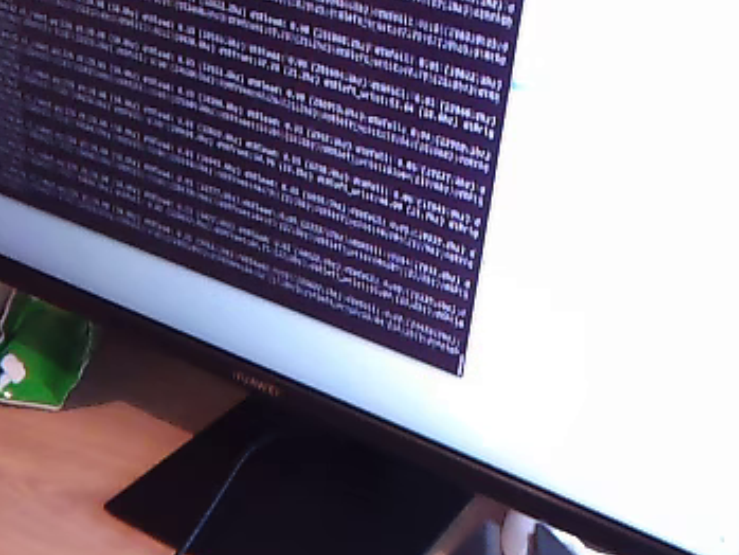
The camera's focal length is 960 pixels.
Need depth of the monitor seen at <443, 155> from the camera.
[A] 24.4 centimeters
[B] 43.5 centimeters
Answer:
[B] 43.5 centimeters
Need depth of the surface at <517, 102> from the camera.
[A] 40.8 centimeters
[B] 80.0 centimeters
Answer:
[A] 40.8 centimeters
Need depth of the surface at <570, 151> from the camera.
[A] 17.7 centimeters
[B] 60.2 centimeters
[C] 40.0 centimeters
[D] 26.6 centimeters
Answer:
[C] 40.0 centimeters
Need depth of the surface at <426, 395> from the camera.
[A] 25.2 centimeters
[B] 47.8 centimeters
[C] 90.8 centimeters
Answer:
[B] 47.8 centimeters
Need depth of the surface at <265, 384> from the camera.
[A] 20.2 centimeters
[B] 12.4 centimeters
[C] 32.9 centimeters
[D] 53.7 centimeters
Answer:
[D] 53.7 centimeters
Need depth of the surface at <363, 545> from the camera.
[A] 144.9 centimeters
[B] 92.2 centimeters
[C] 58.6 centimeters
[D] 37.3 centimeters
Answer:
[C] 58.6 centimeters
